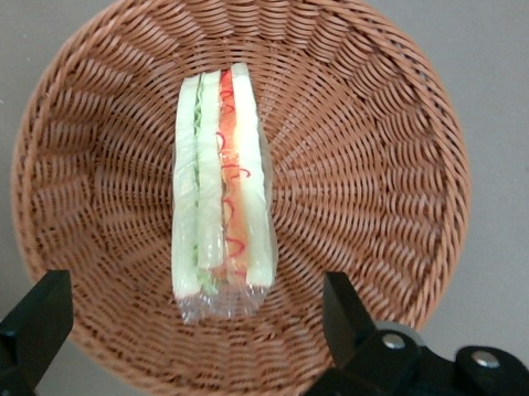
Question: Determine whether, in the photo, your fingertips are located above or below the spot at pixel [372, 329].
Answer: above

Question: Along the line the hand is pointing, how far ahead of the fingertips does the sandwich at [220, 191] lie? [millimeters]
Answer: 60

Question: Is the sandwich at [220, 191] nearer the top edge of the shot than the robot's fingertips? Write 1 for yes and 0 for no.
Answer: 1

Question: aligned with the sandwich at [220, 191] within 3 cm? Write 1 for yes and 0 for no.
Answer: 1

